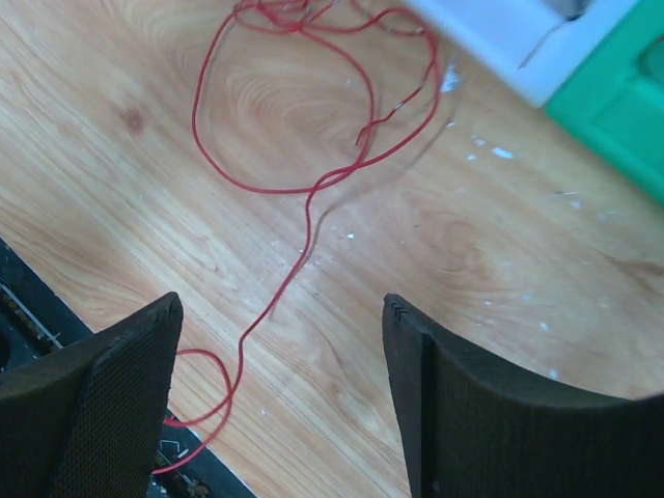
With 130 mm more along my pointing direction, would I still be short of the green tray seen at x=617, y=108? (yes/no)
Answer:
No
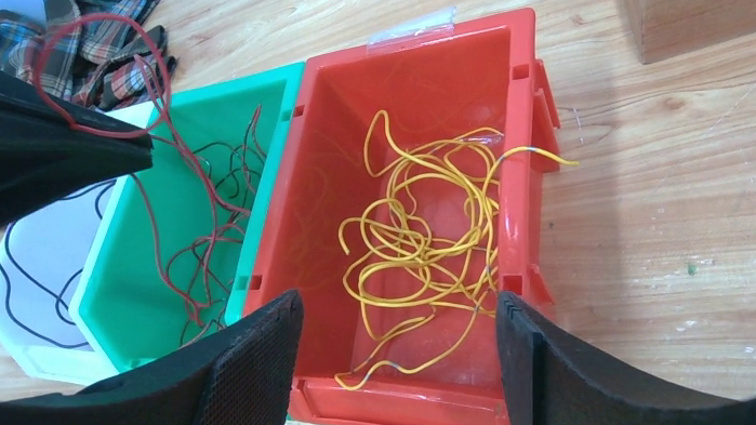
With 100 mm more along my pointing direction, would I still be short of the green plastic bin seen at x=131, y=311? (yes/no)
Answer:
No
